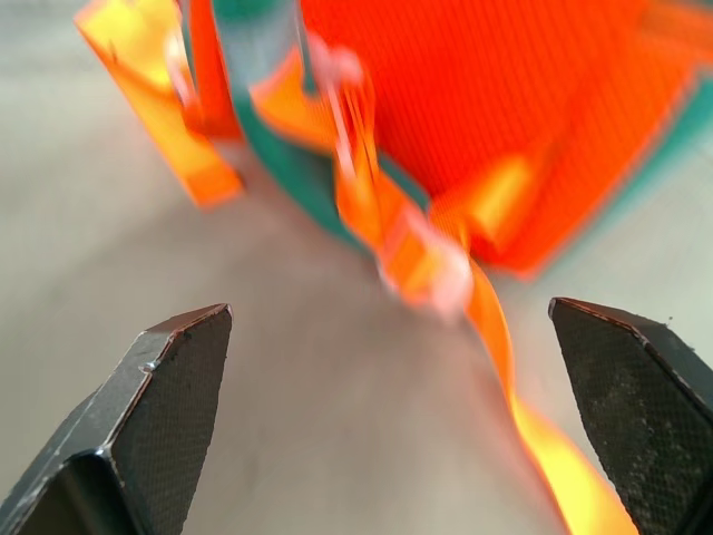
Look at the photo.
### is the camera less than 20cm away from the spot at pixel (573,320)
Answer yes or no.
Yes.

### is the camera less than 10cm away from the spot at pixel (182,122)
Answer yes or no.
No.

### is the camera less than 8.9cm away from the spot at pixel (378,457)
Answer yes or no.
No.

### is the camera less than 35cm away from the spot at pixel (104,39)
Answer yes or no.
Yes.

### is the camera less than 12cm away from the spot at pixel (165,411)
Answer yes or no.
Yes.

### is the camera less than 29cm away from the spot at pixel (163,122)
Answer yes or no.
Yes.

